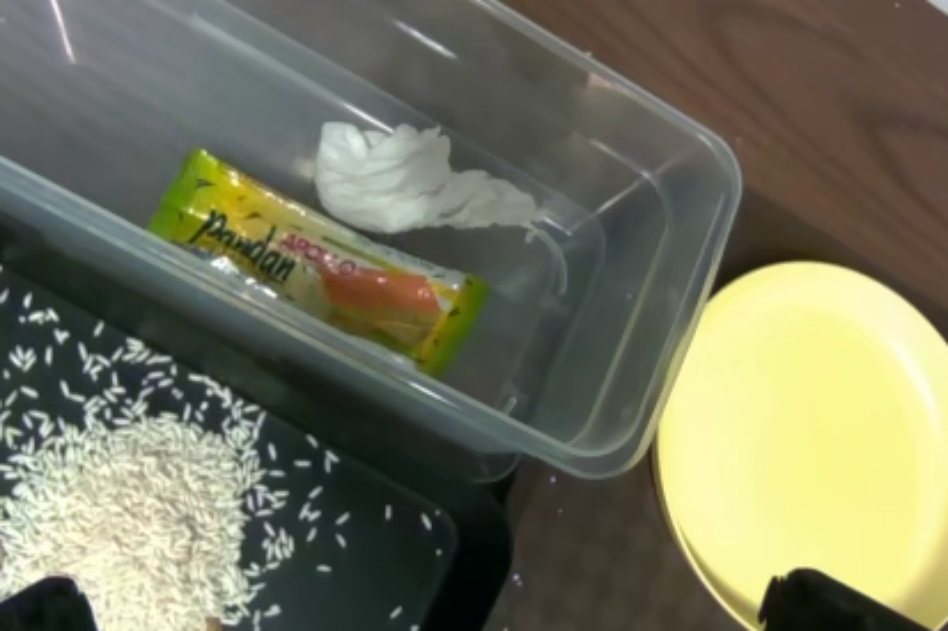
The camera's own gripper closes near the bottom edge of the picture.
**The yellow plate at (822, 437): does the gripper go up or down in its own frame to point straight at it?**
down

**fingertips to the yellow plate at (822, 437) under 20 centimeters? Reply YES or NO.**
NO

